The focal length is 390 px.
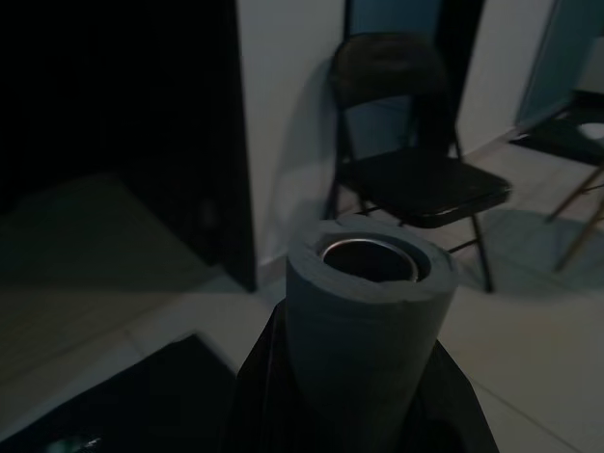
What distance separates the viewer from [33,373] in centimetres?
95.8

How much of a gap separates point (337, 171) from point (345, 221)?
40.06 inches

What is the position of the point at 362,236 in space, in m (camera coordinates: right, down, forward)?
(0.011, 0.002, 0.074)

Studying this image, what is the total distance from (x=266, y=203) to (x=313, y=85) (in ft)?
1.114

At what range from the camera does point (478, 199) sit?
0.940m

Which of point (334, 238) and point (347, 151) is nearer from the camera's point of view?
point (334, 238)

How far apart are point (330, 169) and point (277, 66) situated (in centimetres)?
39.2

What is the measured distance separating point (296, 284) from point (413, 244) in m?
0.025

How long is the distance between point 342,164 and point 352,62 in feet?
0.847

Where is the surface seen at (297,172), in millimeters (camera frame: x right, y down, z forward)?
(-14, -157, 1122)

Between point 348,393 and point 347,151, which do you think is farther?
point 347,151

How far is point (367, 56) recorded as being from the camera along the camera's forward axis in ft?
3.251

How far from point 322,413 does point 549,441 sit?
3.346ft

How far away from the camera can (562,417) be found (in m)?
0.875

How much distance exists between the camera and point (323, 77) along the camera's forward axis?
103.5 centimetres

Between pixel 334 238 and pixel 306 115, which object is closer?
pixel 334 238

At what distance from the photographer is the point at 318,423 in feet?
0.224

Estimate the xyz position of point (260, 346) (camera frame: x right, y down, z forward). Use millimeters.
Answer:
(-8, 23, 76)

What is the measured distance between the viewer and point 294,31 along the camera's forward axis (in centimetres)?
91.0

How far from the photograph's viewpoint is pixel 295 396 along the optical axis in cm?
6.8

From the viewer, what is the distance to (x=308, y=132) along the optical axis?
1.083 metres
